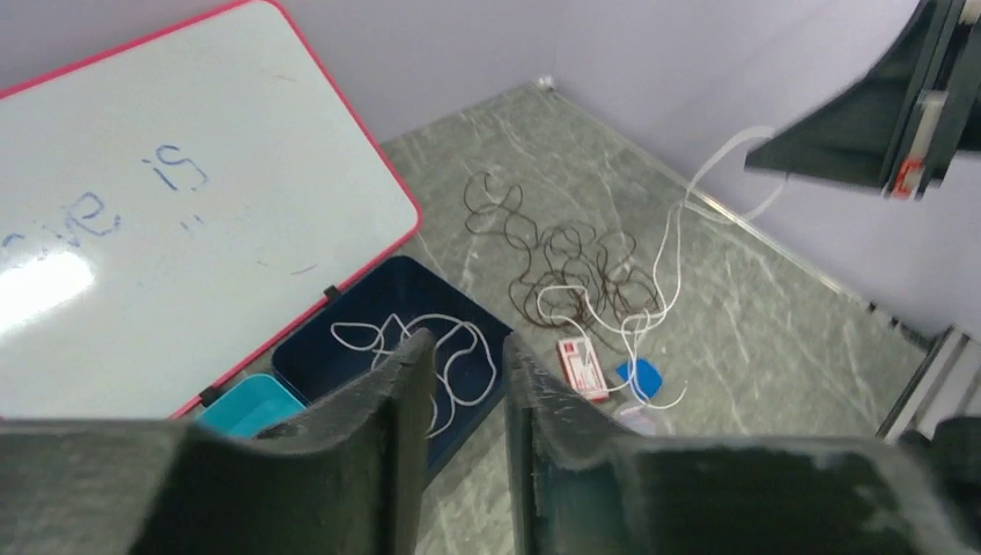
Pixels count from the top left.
- Would you say the dark blue tray at 399,288 is left or right of the gripper?
A: left
B: right
- A: left
- Camera view: the red-and-white tag at 577,355 left or right of the gripper?
A: left
B: right
- B: right
- Tell me whether the jaws would still fall short of the whiteboard at 206,199 once pushed 17 centimetres along their axis.
A: Yes
B: No
- A: Yes
- distance left right from fingers to the whiteboard at 206,199?
A: right 27.0 centimetres
B: left 27.0 centimetres
- B: left 27.0 centimetres
